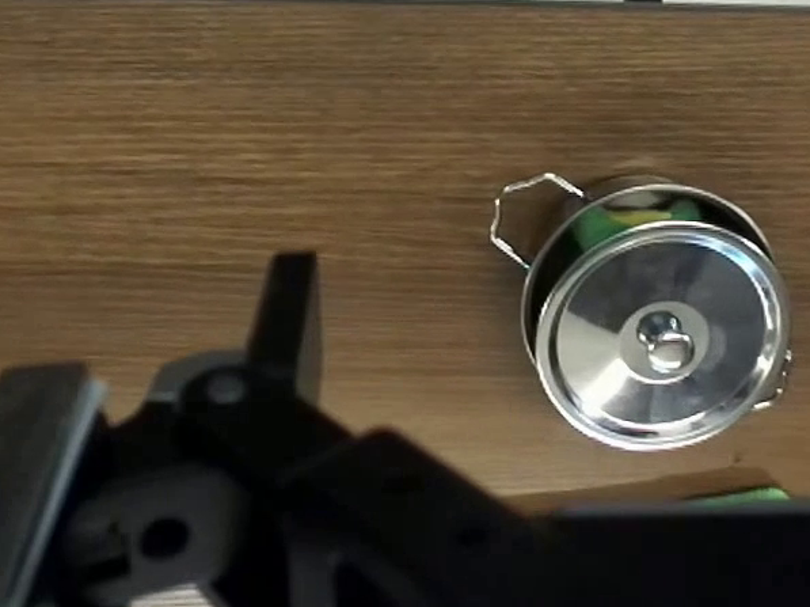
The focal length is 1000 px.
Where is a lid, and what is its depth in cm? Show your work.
Position in the image: (662, 318)
Edges: (536, 335), (786, 335)
Apparent size = 786 - 536 = 250 px
Actual size: about 9.6 cm
Depth = focal length * actual size / apparent size = 1000 * 9.6 / 250 = 38.4 cm
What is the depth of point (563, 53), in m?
0.379
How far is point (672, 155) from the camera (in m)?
0.394
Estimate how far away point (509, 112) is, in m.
0.386
